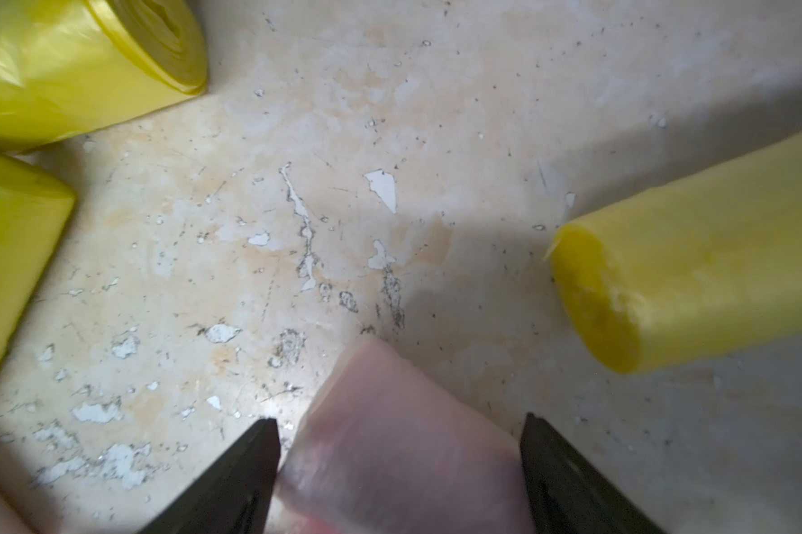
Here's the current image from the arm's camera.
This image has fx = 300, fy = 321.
how far from the pink roll seen at (403, 444) are the gripper tips right now
Spell it out.
eleven millimetres
